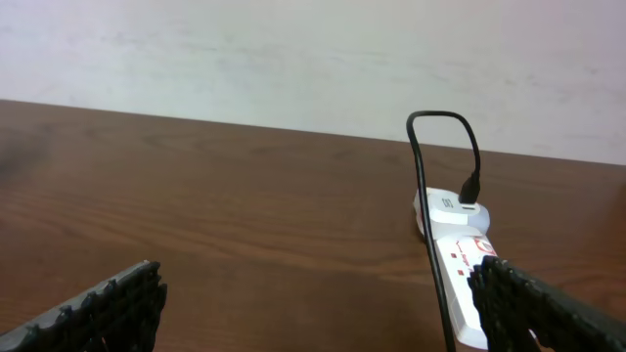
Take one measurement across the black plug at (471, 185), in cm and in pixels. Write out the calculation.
Physical size ~ 3.6 cm
Opposite edges: (465, 204), (476, 173)
Apparent size = sqrt((476 - 465)**2 + (204 - 173)**2) = 33 px
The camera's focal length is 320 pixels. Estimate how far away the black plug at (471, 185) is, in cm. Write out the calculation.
Depth = focal length * physical size / apparent size = 320 * 3.6 / 33 = 34.9 cm
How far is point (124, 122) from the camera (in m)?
0.605
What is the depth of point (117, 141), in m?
0.533
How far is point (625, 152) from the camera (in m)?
0.573
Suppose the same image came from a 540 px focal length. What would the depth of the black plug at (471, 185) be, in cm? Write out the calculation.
Depth = focal length * physical size / apparent size = 540 * 3.6 / 33 = 58.9 cm
